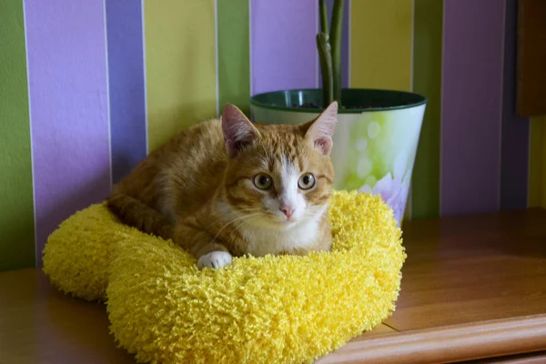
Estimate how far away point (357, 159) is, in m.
1.162
